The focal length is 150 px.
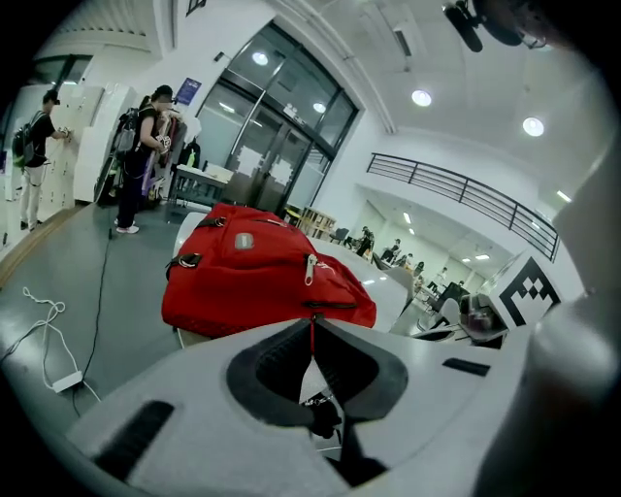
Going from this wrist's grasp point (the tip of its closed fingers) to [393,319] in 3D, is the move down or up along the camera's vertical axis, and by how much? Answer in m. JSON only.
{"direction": "down", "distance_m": 0.177}

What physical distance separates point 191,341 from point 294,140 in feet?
13.06

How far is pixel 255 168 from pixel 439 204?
4638 millimetres

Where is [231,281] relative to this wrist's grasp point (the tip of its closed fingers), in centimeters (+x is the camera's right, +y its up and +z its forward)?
(-9.2, 1.7, 3.2)

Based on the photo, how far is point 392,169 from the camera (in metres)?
3.94

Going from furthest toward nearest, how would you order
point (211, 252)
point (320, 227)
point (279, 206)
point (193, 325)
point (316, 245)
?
point (279, 206), point (320, 227), point (316, 245), point (211, 252), point (193, 325)

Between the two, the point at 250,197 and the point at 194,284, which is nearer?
the point at 194,284

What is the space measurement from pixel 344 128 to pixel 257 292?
513.5 centimetres

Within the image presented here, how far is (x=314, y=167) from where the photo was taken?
3.86 metres

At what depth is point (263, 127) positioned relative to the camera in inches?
97.94

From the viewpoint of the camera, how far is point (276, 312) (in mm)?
179

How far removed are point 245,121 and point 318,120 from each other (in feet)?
6.27

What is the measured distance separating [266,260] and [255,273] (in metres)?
0.02

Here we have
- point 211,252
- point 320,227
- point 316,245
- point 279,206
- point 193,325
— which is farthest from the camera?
point 279,206

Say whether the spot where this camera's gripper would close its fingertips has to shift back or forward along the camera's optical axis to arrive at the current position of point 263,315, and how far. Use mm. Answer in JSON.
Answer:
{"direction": "forward", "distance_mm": 57}

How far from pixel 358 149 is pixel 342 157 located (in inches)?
30.17

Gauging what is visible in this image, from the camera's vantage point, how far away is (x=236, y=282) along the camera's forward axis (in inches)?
5.67

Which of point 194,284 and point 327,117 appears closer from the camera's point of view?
point 194,284

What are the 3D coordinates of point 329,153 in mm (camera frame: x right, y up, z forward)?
(535, 2704, 3783)

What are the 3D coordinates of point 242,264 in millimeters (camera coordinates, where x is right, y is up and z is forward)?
(-77, -19, 155)

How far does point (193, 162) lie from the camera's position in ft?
5.28

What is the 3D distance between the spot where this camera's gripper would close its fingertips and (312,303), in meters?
0.12

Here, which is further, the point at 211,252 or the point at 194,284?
the point at 211,252

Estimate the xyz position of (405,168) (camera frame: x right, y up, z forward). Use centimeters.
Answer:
(285.3, 240.6, 367.8)

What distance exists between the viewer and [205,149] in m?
2.03

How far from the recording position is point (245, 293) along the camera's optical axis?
15.2 centimetres

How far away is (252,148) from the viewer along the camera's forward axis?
102.44 inches
